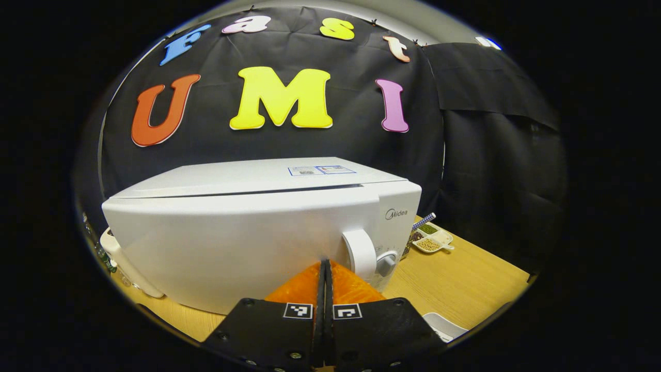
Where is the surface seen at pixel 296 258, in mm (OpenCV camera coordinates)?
(-27, 65, 124)

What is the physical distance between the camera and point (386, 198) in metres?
0.14

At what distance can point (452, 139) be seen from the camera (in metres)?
0.64

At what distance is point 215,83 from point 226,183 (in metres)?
0.52

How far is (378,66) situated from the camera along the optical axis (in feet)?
1.75

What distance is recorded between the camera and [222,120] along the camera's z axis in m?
0.39

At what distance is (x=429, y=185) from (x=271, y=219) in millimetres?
844

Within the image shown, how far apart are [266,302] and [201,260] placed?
81 mm

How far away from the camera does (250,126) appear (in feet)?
1.44

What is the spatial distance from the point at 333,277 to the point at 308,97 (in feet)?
1.90

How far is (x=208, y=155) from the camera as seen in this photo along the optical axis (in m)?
0.40

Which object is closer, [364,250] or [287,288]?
[287,288]

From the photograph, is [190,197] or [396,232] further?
[396,232]

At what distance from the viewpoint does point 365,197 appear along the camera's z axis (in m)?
0.13

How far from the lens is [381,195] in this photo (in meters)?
0.14

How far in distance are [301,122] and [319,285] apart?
52.2 centimetres

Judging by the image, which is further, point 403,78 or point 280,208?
point 403,78

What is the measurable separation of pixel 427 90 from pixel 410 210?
0.88 metres

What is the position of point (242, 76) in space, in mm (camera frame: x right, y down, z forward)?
(-289, -430, 373)

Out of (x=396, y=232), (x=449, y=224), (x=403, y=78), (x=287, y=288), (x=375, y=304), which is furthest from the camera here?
(x=449, y=224)

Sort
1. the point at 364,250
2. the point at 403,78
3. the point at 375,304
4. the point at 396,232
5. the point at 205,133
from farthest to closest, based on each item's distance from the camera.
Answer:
the point at 403,78
the point at 205,133
the point at 396,232
the point at 364,250
the point at 375,304

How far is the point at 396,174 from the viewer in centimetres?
66.1

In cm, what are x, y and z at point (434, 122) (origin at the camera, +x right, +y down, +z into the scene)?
(54.6, -39.3, 66.7)
